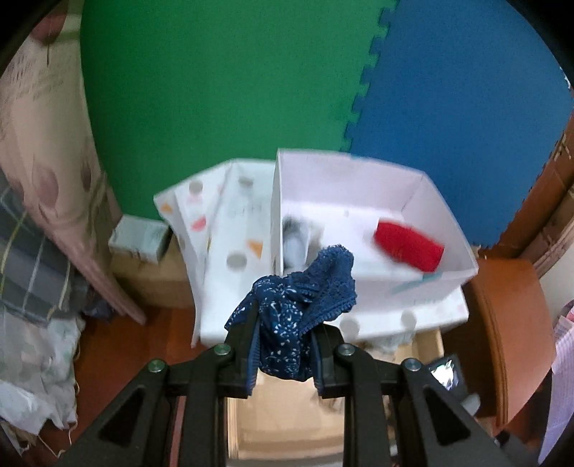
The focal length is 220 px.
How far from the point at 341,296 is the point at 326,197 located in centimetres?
34.7

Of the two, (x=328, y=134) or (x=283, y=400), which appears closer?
(x=283, y=400)

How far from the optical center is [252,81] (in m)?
0.36

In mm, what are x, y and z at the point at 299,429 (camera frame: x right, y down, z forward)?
(31, 336, 302)

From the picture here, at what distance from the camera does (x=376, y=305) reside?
288mm

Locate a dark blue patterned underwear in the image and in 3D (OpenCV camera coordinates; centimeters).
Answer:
[298, 305], at (0.7, 2.8, 10.4)

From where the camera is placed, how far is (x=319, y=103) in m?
0.41

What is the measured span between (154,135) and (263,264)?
0.43 metres

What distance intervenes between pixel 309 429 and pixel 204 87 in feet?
2.35

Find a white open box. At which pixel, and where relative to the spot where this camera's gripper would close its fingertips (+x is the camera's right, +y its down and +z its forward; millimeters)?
[366, 219], offset (170, -91, 294)

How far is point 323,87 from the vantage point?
37.4 cm

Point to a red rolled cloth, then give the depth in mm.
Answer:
(409,248), 319 mm

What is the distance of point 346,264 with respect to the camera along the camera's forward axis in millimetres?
114

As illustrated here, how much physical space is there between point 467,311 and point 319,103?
1.793 feet

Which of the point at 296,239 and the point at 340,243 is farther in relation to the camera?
the point at 340,243

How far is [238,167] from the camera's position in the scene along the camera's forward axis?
467 mm

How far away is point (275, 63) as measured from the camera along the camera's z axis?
330 millimetres

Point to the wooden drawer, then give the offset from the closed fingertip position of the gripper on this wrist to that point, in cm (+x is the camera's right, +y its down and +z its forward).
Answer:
[283, 420], offset (0.2, 28.3, 18.1)

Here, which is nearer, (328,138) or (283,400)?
(283,400)

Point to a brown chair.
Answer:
[502, 323]

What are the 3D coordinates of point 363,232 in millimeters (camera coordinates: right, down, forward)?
(155, -29, 405)

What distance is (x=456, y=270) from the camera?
0.922ft
